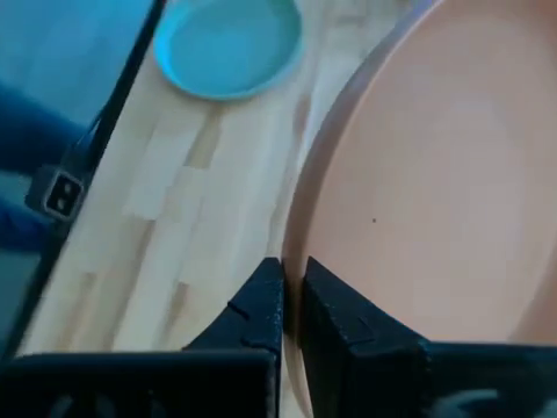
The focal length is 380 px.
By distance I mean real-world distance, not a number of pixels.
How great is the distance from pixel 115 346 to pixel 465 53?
1.223 feet

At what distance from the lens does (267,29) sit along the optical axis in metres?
0.480

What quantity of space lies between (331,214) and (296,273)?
0.114 ft

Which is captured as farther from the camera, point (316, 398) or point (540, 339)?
point (540, 339)

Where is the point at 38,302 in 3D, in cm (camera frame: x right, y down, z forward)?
(-25.5, 10.0, 38.1)

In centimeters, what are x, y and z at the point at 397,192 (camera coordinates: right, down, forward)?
(4.2, -0.6, 13.6)

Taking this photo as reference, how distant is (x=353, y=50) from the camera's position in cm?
46.1

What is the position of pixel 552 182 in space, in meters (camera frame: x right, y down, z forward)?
(0.125, -0.012, 0.180)

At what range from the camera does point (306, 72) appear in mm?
455

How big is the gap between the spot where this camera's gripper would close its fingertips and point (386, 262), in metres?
0.048

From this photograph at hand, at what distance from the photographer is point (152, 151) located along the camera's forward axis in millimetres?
433

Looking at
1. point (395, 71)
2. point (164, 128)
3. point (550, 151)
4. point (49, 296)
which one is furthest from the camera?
point (164, 128)

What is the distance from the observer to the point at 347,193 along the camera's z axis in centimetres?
12.5

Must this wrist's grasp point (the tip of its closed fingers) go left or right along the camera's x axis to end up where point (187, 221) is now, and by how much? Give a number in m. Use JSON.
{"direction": "left", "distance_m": 0.102}

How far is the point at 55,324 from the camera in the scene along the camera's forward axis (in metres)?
0.372

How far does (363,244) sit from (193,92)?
36.6 cm

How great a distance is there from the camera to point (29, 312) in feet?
1.240

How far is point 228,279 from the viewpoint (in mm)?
377

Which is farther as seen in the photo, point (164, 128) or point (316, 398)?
point (164, 128)

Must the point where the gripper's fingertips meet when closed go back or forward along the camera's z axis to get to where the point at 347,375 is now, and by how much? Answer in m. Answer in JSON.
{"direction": "back", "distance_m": 0.047}

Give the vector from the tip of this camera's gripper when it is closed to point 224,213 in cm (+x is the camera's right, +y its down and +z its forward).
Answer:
(-6.1, -1.4, 29.2)

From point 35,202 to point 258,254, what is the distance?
9.10 inches

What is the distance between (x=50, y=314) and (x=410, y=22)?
0.417m

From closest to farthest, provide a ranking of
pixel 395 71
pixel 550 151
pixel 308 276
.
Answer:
pixel 308 276, pixel 395 71, pixel 550 151

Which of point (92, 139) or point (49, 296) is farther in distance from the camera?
point (92, 139)

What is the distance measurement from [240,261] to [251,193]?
7.5cm

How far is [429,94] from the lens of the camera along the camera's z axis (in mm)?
133
